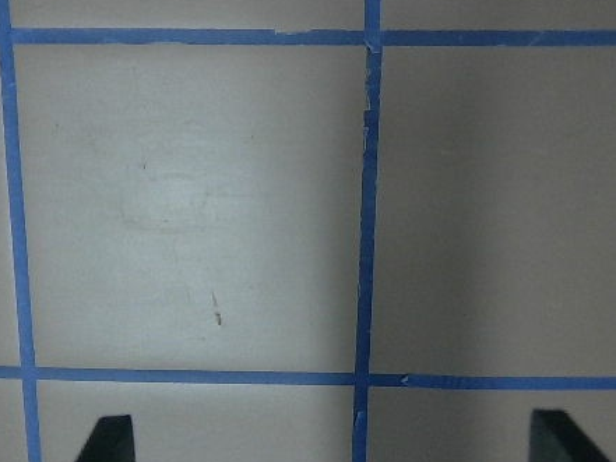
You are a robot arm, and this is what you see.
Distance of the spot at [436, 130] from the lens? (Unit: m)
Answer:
0.43 meters.
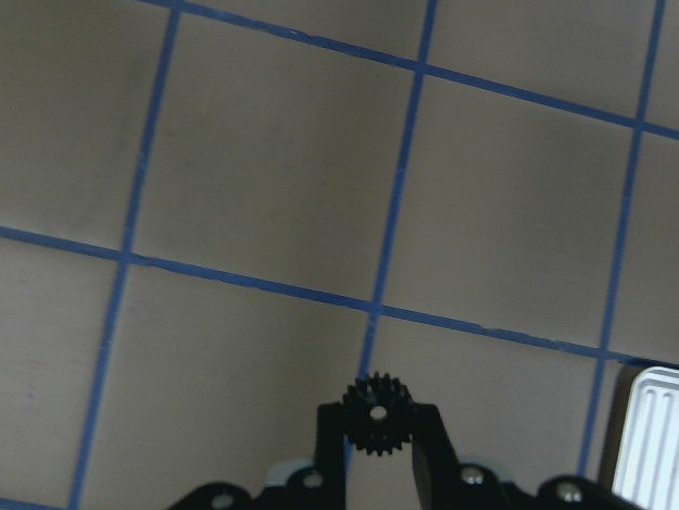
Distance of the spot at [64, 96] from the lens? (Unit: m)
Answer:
0.46 meters.
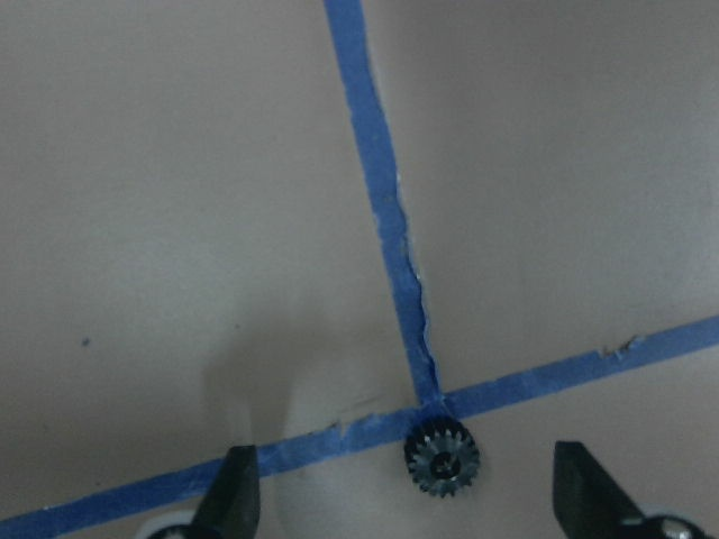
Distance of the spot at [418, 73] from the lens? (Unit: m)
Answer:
0.15 meters.
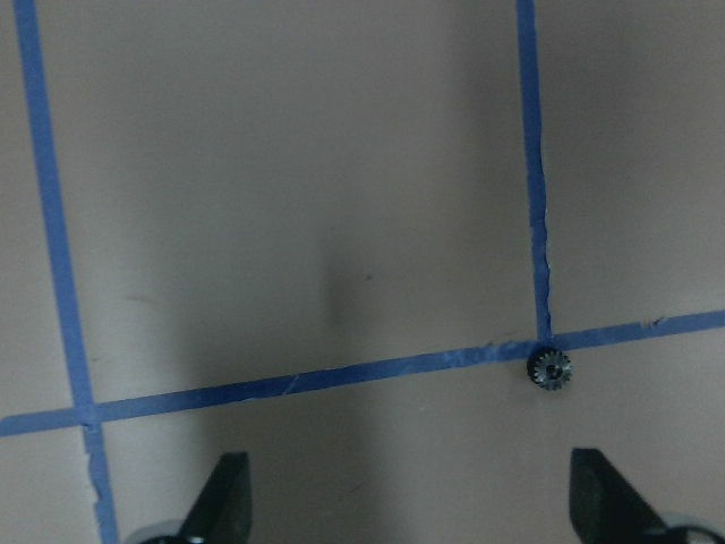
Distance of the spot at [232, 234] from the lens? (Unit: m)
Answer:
0.25 meters.
